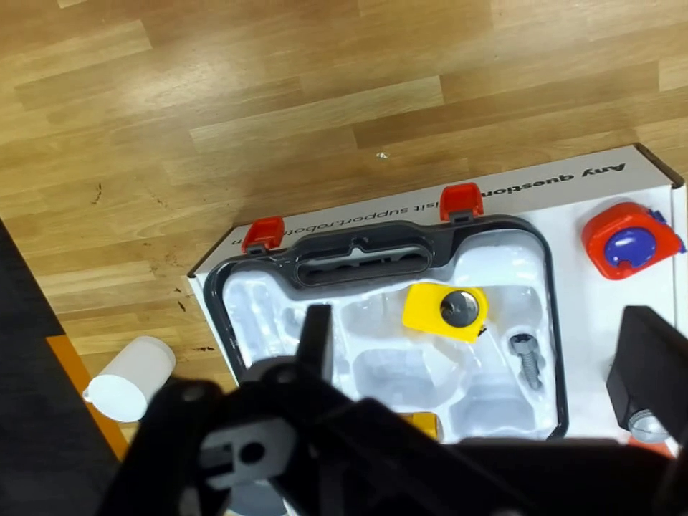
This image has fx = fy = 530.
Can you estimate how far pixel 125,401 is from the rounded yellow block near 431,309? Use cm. roughly 40.8 cm
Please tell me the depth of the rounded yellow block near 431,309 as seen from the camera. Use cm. roughly 40.9 cm
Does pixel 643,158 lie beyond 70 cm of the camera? no
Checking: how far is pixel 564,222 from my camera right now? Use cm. roughly 39.8 cm
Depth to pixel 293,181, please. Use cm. roughly 55.2 cm
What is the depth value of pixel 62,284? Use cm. roughly 66.9 cm
